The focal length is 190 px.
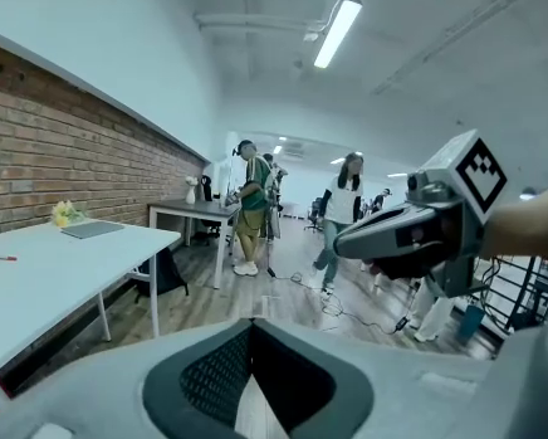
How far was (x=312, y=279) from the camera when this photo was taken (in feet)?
7.836

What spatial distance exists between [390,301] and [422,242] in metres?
2.492

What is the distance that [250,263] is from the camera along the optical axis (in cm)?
234.7

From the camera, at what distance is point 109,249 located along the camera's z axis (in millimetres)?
449

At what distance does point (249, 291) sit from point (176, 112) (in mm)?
1944

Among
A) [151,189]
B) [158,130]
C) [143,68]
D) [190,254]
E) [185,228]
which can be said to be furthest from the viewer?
[185,228]

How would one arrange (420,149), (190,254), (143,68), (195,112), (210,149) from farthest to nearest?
(420,149), (210,149), (190,254), (195,112), (143,68)

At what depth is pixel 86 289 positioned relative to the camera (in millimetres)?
251

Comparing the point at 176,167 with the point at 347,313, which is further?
the point at 176,167

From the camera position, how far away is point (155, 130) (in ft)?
4.633

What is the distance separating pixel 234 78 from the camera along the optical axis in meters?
3.085

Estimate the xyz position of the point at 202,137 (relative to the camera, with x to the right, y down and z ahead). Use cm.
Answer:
(-101.9, -121.3, 254.8)

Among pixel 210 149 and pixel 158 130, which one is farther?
pixel 210 149

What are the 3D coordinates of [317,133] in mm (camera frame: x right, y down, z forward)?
(835, -1609, 3421)

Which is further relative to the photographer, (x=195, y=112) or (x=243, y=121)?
(x=243, y=121)

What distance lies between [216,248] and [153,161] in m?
1.725

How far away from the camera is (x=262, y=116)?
327.3 centimetres

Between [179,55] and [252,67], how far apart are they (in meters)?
1.891

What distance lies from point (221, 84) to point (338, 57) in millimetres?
2002

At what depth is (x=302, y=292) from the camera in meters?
2.020

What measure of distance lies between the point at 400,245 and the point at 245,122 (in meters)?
3.645

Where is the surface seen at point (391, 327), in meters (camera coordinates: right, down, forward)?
(1.127, 0.998, 1.517)

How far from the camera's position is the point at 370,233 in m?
0.180
